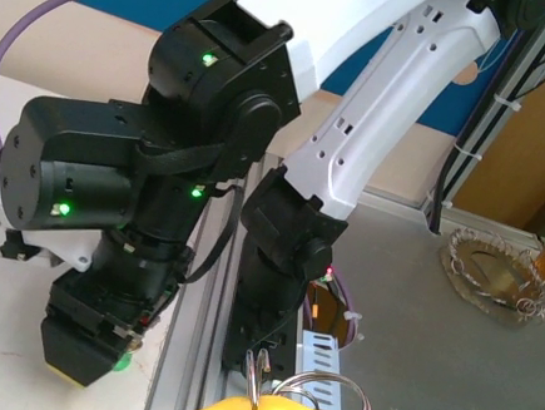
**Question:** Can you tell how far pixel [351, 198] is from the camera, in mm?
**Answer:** 425 mm

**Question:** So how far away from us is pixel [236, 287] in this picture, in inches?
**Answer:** 20.2 in

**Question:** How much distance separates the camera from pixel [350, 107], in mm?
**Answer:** 414 mm

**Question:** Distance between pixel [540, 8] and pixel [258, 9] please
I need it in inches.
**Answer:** 8.9 in

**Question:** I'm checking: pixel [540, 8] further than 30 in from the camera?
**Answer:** no

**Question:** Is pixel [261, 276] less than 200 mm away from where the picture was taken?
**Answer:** no

